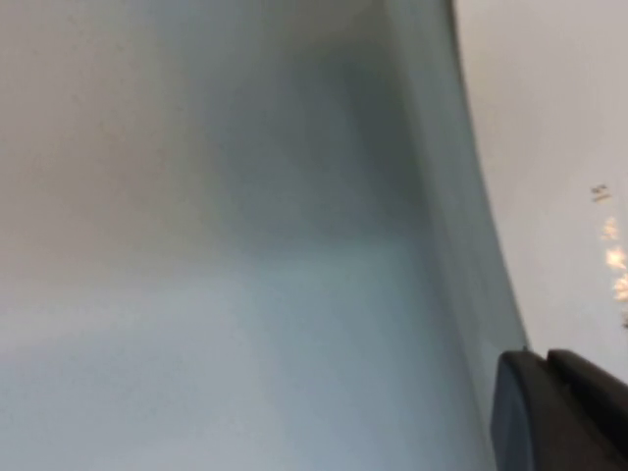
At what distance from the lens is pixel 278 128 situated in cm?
17.2

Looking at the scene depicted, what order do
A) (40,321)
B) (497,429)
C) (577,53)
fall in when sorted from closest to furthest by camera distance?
(497,429) → (40,321) → (577,53)

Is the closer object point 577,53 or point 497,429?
point 497,429

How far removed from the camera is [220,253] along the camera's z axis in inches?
6.49

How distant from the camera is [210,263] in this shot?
0.537 feet

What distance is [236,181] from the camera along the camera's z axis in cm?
16.7

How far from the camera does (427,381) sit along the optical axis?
0.608ft

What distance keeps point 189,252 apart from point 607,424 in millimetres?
108

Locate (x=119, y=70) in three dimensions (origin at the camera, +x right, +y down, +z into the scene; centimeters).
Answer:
(-5.0, -4.6, 15.6)

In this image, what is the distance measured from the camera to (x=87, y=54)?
153 mm

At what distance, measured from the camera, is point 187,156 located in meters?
0.16

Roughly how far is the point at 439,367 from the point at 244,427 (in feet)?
0.21

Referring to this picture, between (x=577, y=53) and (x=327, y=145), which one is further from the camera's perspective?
(x=577, y=53)

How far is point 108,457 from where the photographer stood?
6.01 inches

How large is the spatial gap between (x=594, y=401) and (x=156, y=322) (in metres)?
0.11

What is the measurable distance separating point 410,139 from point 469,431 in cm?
9.3

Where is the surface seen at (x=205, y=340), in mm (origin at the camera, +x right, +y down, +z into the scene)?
(-29, 26, 163)

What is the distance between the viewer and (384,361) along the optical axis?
0.596 ft

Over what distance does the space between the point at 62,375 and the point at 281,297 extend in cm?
6.0

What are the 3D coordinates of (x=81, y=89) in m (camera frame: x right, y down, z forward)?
(-0.058, -0.040, 0.152)

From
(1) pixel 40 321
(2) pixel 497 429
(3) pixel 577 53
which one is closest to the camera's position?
(2) pixel 497 429

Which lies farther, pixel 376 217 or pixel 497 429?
pixel 376 217

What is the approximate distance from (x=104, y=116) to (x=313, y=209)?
6.3 centimetres
